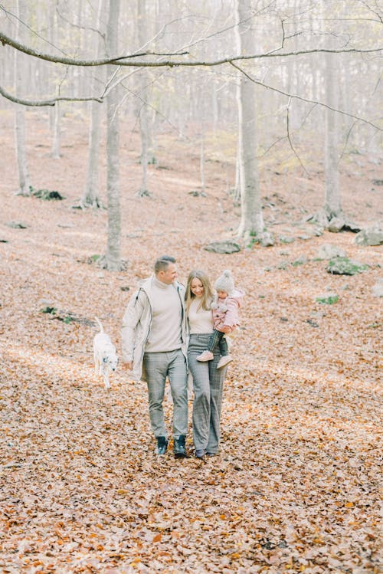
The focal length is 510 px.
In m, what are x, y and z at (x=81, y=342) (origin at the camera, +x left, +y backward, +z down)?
(2.07, -9.61, 1.04)

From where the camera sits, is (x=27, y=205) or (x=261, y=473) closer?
(x=261, y=473)

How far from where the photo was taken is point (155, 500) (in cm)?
452

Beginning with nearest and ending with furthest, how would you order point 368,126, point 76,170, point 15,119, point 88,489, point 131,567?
point 131,567, point 88,489, point 15,119, point 76,170, point 368,126

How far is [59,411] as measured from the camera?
664 cm

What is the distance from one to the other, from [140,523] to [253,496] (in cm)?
111

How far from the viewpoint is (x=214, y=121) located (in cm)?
3550

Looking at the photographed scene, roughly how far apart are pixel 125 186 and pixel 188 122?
77.7 ft

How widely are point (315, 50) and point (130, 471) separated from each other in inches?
175

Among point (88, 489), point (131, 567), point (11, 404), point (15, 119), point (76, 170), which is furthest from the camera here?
point (76, 170)

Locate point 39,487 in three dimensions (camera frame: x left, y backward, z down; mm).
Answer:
(1378, -4633, 1812)

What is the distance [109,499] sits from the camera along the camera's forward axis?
4.52m

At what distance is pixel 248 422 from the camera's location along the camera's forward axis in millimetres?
6672

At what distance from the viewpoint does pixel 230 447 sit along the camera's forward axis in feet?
19.1

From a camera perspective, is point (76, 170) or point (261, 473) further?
point (76, 170)

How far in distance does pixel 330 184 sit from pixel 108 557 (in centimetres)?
1639

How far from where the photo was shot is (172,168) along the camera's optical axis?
98.3ft

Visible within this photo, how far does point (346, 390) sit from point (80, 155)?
84.4 ft

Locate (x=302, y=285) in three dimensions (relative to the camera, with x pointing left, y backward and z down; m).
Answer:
(-2.86, -13.13, -0.04)

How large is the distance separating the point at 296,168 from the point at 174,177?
752 centimetres

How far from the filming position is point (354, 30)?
56.2 ft

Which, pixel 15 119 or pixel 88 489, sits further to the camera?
pixel 15 119

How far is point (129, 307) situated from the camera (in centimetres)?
518
